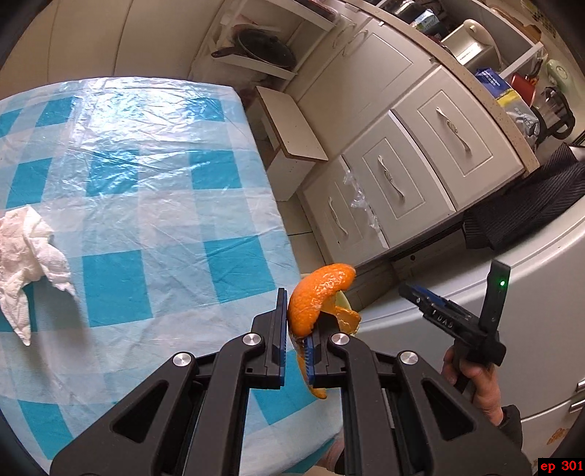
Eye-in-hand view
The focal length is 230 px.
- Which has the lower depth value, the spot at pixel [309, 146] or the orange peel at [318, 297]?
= orange peel at [318, 297]
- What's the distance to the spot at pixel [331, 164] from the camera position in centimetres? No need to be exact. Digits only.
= 71
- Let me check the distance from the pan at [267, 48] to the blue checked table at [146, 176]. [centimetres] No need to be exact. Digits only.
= 85
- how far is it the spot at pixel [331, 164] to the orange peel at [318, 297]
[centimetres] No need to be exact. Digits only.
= 69
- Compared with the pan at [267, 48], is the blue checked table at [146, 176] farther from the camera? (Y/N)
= N
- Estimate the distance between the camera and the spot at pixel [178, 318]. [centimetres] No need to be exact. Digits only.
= 15
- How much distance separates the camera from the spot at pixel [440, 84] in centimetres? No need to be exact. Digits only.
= 38
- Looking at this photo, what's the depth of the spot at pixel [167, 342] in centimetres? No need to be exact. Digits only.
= 14
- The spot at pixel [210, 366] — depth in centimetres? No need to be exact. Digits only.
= 6
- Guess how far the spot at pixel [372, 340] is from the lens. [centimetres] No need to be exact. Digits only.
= 51
